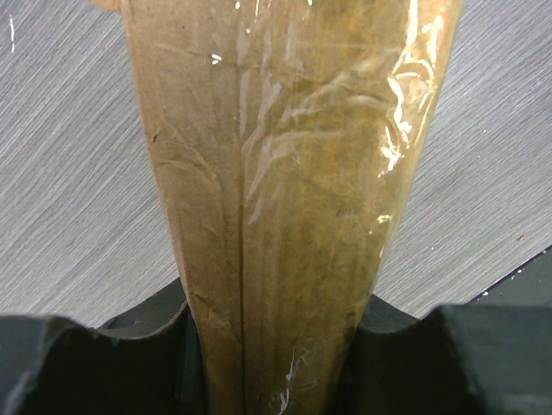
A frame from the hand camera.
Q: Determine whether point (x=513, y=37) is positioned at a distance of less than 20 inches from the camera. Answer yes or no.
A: Yes
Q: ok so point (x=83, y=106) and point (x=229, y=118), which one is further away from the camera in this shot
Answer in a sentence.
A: The farther one is point (x=83, y=106).
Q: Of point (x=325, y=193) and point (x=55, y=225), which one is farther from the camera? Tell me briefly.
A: Farther: point (x=55, y=225)
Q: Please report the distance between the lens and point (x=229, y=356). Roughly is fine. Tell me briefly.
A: Depth: 3 inches.
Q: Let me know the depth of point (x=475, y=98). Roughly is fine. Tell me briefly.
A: Around 10 inches.
